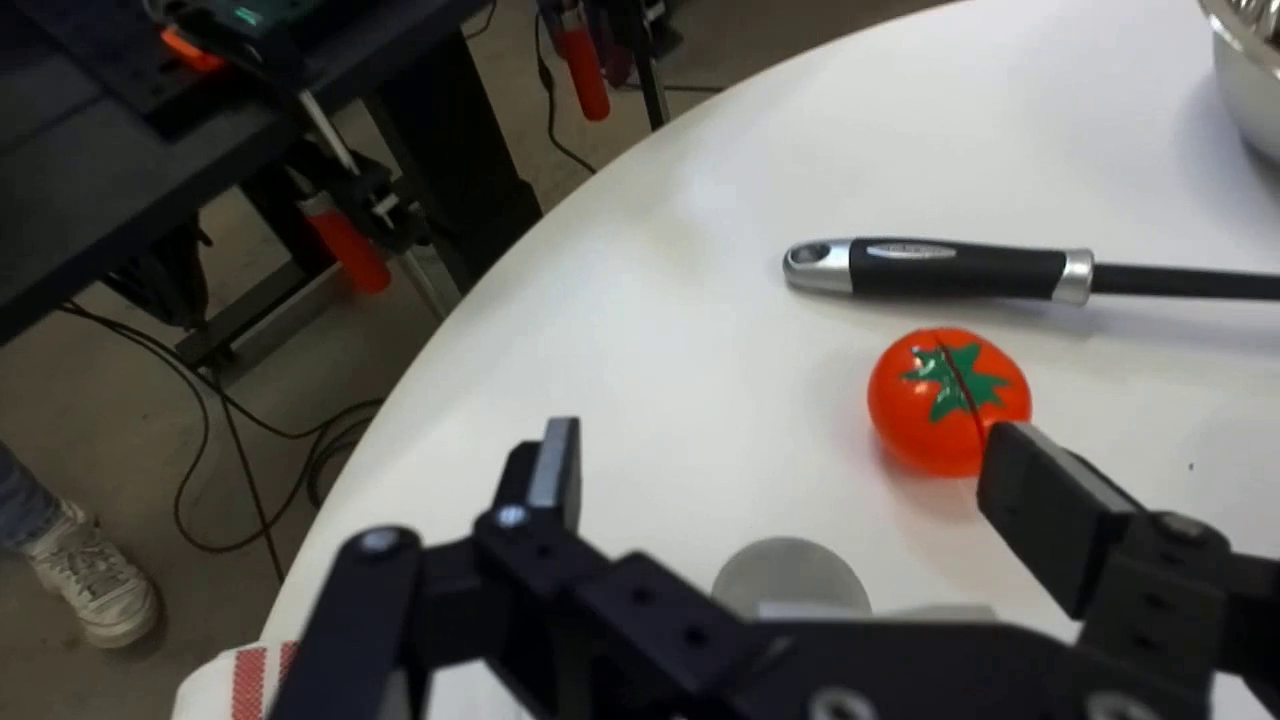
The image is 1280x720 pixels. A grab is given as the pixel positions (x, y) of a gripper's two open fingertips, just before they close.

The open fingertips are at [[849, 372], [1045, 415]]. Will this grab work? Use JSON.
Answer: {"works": true}

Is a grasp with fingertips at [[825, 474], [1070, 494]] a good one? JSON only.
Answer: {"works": false, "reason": "slips"}

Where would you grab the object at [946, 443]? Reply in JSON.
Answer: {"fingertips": [[842, 387], [1043, 447]]}

